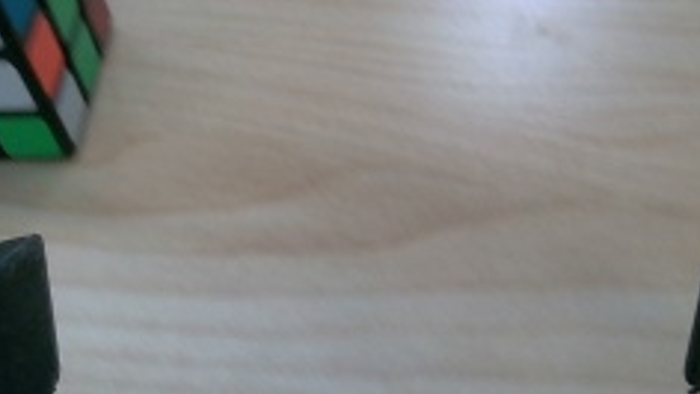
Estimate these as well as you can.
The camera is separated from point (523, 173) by 0.165 meters.
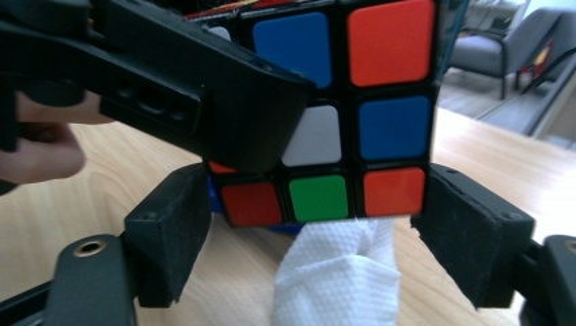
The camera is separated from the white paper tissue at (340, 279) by 0.146 meters.
